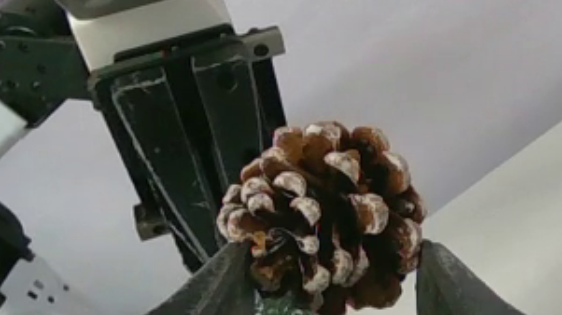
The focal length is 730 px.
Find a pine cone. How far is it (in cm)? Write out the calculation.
Position in the image: (329, 209)
Edge pixels: (296, 300), (357, 128)
Apparent size = sqrt((357 - 296)**2 + (300 - 128)**2) = 182 px
Physical size ~ 3.8 cm
Distance = focal length * physical size / apparent size = 730 * 3.8 / 182 = 15.2 cm
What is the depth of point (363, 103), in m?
0.849
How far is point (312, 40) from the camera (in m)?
0.808
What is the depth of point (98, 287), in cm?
94.7
